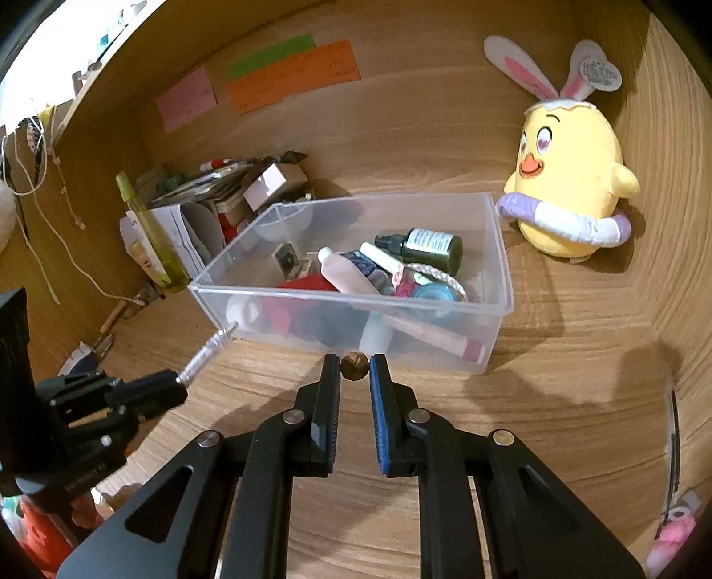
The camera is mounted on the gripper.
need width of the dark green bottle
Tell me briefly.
Best guess: 3.4 cm.
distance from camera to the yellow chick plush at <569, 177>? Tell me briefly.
Depth: 17.2 cm.
